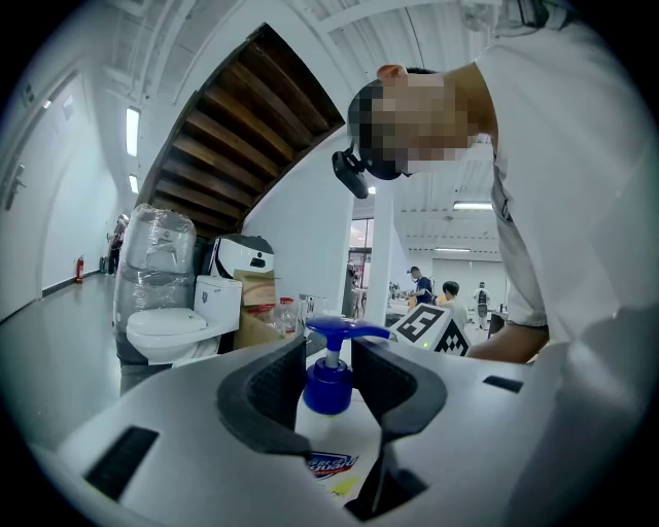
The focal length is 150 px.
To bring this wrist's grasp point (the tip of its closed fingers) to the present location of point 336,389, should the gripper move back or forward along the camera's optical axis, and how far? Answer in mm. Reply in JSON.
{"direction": "back", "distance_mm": 28}

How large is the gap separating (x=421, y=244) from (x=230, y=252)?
15.245 ft

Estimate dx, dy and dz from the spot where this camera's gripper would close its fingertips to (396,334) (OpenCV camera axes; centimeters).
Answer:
(8.0, 4.1, 7.1)

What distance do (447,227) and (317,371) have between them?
14.664 ft

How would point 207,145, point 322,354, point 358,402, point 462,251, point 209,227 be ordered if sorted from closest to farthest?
point 358,402, point 322,354, point 207,145, point 209,227, point 462,251

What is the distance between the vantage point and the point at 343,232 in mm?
1315

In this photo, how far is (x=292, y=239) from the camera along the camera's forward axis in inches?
62.51

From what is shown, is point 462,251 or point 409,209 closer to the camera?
point 409,209

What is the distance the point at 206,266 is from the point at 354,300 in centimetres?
185.5

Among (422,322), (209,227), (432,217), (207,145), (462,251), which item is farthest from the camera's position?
(462,251)

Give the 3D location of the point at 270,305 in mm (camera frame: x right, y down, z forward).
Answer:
(-468, 344, 1156)

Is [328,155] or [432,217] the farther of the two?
[432,217]

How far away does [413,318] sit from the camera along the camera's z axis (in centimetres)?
18.2

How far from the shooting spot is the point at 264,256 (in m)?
1.39

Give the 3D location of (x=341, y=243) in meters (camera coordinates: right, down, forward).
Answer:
(0.101, -0.158, 1.305)

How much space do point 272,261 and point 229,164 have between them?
1209 mm

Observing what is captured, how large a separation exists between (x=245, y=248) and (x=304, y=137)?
1327 millimetres

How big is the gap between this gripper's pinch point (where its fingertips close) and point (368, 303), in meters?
1.92

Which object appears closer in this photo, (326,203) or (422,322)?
(422,322)

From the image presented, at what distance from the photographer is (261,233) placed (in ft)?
6.28

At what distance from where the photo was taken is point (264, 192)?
180.0 cm

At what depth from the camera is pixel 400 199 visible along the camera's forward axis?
287.2 centimetres

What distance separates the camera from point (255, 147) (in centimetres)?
138.7

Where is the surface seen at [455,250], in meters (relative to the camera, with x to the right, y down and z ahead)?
(3.850, -0.344, 3.952)

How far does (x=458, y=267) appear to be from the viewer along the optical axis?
3.91 metres

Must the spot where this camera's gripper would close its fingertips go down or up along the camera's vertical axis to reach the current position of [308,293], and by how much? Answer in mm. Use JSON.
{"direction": "down", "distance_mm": 237}

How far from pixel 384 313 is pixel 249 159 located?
236.4cm
